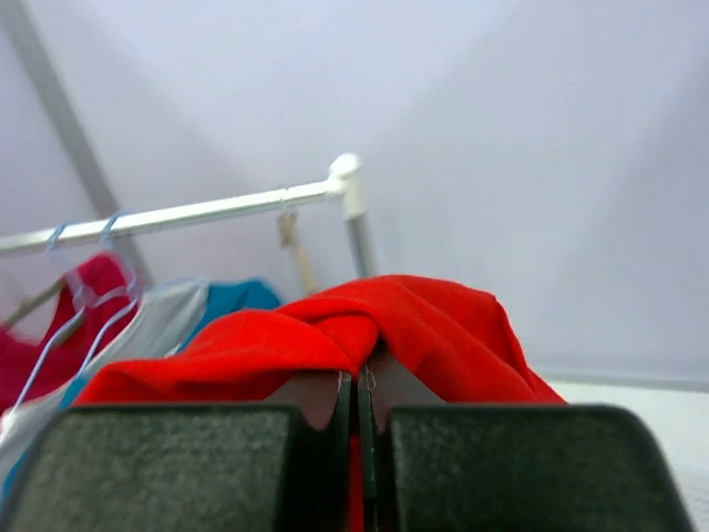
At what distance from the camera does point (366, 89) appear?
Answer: 64.4 cm
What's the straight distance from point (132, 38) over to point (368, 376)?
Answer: 81.6 cm
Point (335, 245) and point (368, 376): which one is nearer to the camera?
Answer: point (368, 376)
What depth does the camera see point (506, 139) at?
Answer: 62.9 cm
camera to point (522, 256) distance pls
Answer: 72.3 cm
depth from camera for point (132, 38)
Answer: 69.8 cm
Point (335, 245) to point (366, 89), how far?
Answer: 28.2 cm
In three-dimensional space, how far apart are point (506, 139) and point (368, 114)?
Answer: 20.9 cm
